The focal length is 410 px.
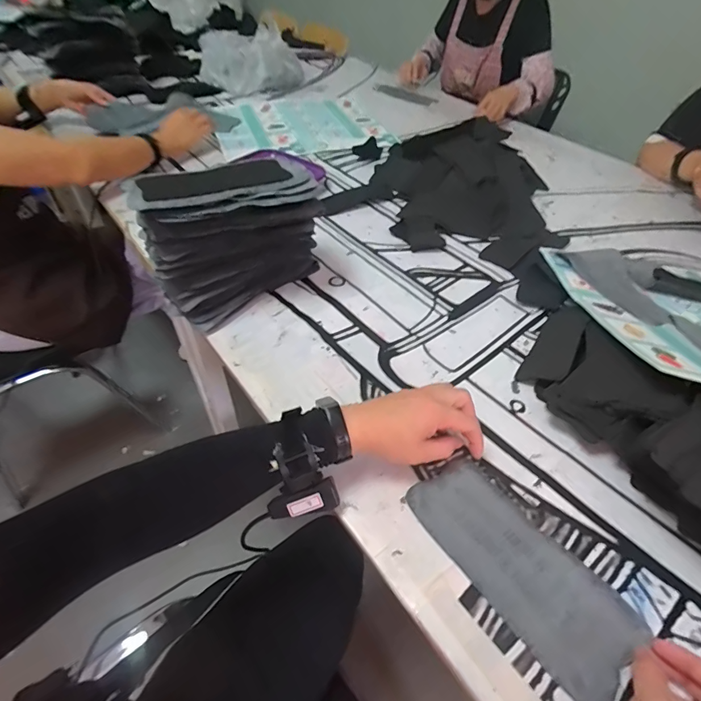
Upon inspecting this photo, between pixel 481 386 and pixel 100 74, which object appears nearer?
pixel 481 386

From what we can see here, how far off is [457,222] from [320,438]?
0.609 meters

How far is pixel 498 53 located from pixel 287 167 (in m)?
1.381

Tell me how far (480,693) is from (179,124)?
123.6cm

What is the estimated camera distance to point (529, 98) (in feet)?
4.671

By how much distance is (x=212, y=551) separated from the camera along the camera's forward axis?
0.733 m

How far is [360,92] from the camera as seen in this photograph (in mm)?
1569

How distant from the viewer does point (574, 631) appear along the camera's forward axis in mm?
363

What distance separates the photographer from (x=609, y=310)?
2.031 ft

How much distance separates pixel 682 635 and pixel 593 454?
18.3 cm

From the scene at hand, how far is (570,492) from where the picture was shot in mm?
462

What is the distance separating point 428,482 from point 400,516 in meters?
0.051

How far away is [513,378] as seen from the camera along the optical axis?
0.574 m

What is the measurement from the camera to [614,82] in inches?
74.46

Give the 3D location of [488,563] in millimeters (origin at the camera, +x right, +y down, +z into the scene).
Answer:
(137, 212, 403)

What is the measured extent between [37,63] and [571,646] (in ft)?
7.927

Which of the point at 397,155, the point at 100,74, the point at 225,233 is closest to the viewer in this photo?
the point at 225,233

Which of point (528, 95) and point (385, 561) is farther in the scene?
point (528, 95)

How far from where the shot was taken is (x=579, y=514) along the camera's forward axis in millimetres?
442

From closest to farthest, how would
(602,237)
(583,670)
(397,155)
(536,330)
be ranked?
(583,670)
(536,330)
(602,237)
(397,155)

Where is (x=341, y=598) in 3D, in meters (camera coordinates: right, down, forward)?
(-0.015, 0.388, 0.636)

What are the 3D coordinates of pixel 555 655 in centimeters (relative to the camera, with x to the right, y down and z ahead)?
(18.0, 26.7, 35.5)

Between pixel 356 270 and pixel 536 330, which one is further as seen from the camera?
pixel 356 270
